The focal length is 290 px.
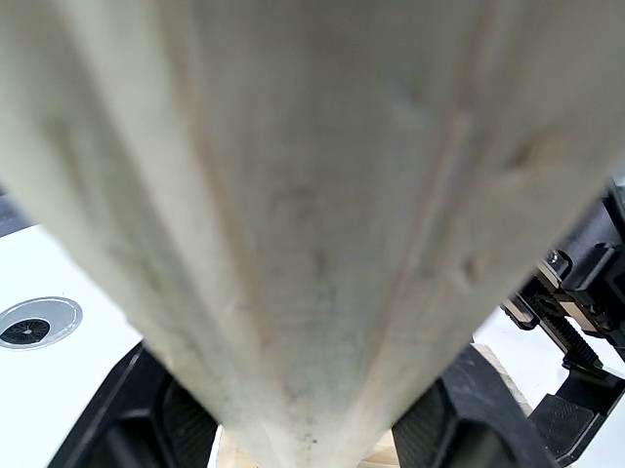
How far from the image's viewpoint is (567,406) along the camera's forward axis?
0.145m

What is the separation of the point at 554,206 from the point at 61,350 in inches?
11.80

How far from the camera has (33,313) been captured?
24.4 cm

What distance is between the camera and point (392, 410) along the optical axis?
0.208ft

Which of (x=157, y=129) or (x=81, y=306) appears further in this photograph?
(x=81, y=306)

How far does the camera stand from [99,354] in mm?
229

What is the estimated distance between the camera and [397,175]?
39 mm

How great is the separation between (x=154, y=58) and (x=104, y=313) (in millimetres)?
288

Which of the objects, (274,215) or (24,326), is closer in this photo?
(274,215)

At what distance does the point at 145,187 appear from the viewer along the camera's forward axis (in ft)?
0.131

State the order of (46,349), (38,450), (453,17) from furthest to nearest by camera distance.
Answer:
1. (46,349)
2. (38,450)
3. (453,17)

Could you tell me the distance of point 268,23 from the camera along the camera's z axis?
1.24 inches

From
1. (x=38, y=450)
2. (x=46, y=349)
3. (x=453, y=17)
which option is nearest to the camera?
(x=453, y=17)

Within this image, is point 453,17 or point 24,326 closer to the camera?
point 453,17

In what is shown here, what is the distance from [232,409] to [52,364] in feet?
0.766

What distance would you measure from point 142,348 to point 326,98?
0.197 feet

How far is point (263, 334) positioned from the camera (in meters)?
0.052

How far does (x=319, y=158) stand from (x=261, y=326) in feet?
0.098

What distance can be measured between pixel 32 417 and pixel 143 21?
253 millimetres

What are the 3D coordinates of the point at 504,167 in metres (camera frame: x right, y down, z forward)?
(0.025, -0.012, 0.039)

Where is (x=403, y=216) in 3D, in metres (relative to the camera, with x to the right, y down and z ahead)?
(0.013, -0.005, 0.041)

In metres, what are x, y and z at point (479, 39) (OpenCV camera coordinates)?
(0.019, -0.024, 0.033)

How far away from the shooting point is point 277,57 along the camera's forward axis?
33 millimetres
